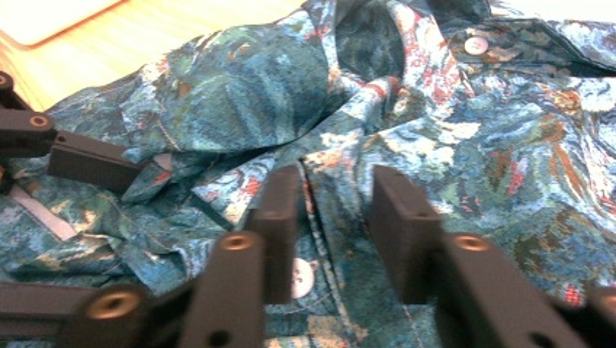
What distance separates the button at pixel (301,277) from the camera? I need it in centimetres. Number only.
9.8
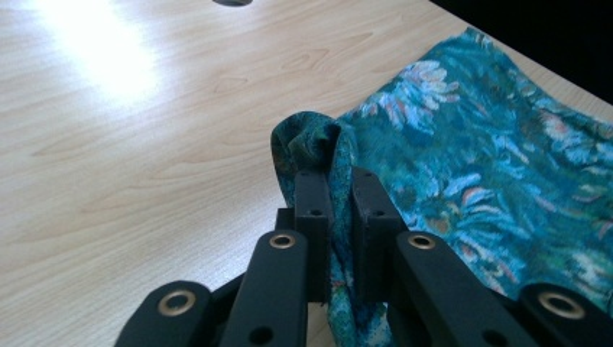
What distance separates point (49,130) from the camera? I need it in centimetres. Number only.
20.5
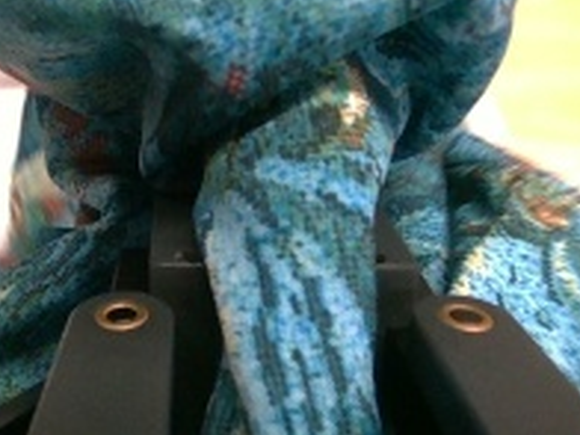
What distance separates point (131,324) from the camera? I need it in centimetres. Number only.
7.2
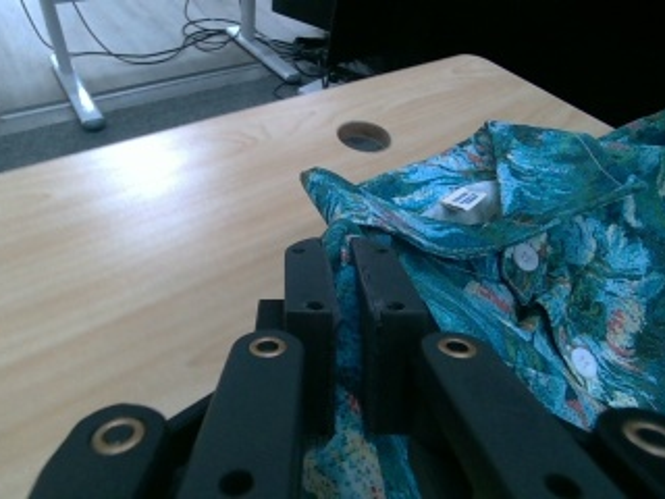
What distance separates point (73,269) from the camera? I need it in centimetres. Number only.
26.5
